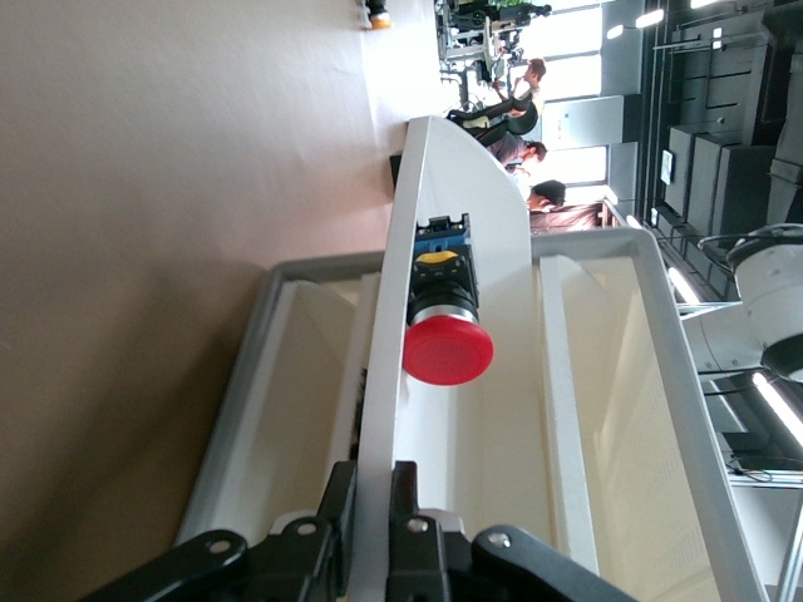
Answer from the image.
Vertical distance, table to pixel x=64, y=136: 0 cm
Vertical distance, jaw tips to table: 15 cm
